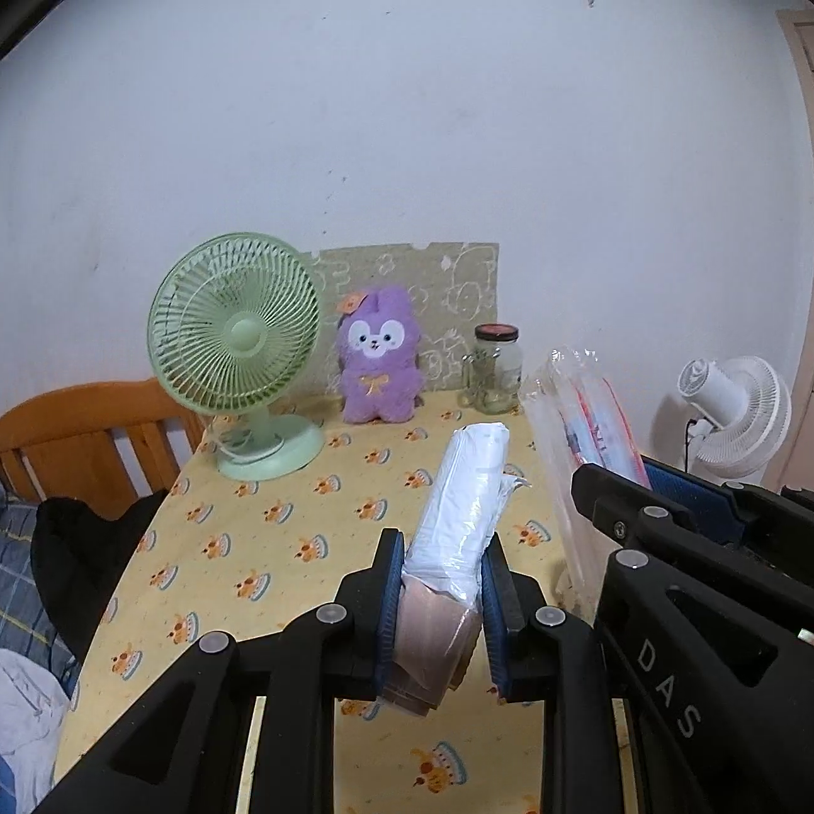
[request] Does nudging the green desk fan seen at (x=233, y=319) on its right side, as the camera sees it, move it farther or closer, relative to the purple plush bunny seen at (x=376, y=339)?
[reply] Farther.
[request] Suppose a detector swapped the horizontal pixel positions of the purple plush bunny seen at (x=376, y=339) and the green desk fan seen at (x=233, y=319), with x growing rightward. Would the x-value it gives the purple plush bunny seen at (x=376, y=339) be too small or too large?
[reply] Too small.
